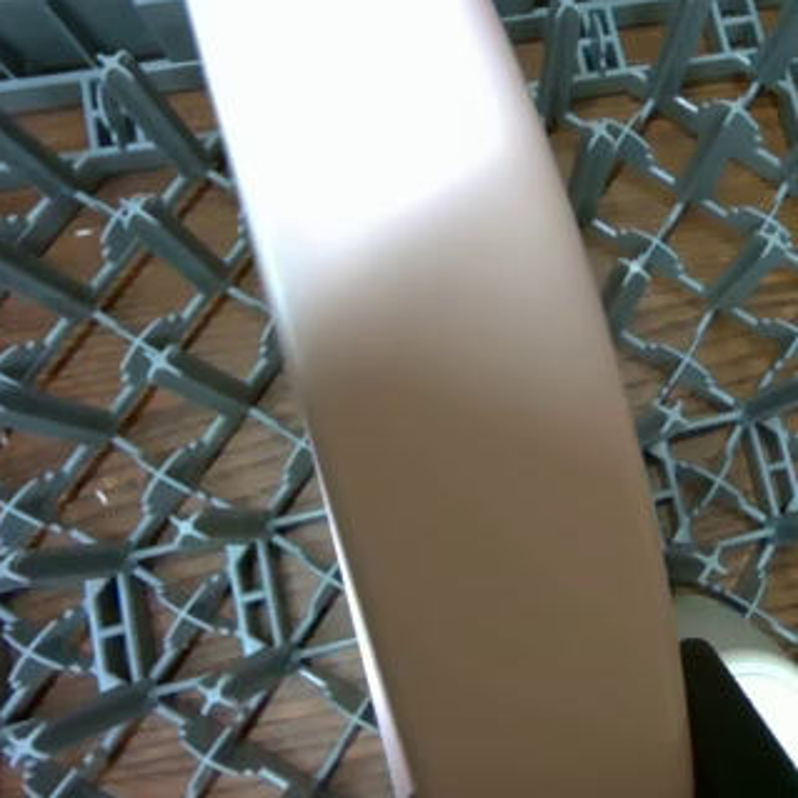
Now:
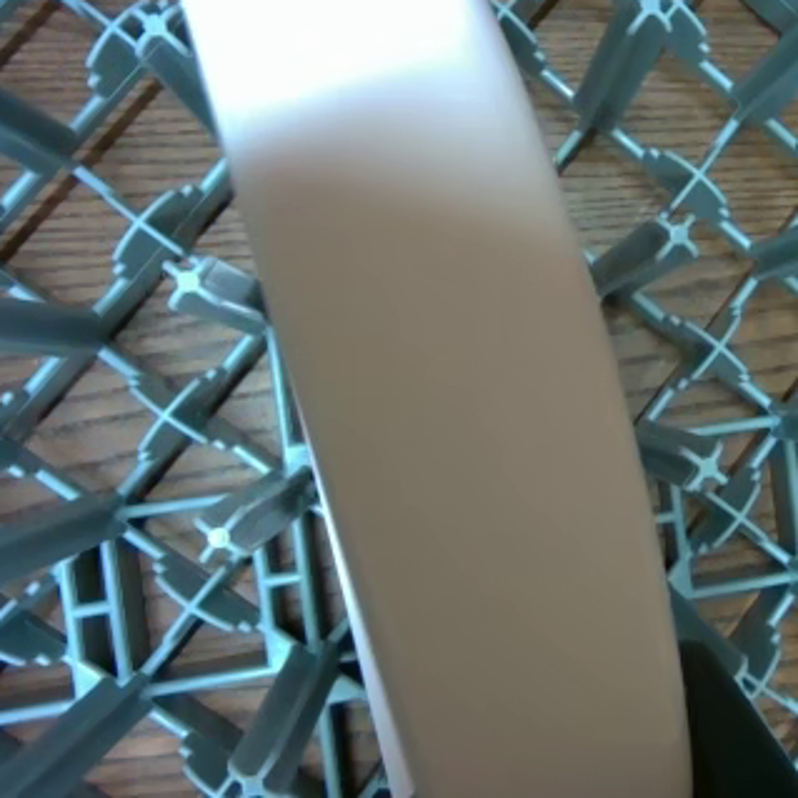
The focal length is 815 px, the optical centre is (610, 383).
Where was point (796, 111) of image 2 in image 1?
[726, 193]
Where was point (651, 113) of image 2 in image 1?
[622, 208]
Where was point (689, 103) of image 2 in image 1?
[648, 198]
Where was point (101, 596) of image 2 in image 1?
[259, 585]
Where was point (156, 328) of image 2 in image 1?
[287, 392]
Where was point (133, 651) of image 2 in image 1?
[284, 625]
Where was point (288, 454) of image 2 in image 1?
hidden
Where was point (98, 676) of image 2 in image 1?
[261, 644]
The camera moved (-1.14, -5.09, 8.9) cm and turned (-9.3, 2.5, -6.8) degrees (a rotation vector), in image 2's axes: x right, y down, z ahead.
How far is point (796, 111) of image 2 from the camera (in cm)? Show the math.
Match in image 1: (726, 193)
Lens distortion: small
With the camera's turn undone = (726, 193) rotated by (9.3, -2.5, 6.8) degrees = (726, 63)
Parallax in x = 726 - 796 = -70 px
Pixels from centre = 726 - 610 = 116 px
Depth = (focal length · move right - pixels from centre · move ahead) / parallax = (815 · (-1.14) - 116 · 8.9) / (-70) = (-929.1 - 1032.4) / (-70) = -1961.5 / (-70) = 28.0 cm
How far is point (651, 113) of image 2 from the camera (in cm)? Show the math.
Match in image 1: (622, 208)
Lens distortion: small
With the camera's turn undone = (622, 208) rotated by (9.3, -2.5, 6.8) degrees = (616, 64)
Parallax in y = 64 - 113 = -49 px
Pixels from centre = 64 - 383 = -319 px
Depth = (focal length · move down - pixels from centre · move ahead) / parallax = (815 · (-5.09) - (-319) · 8.9) / (-49) = (-4148.35 - (-2839.1)) / (-49) = -1309.25 / (-49) = 26.7 cm
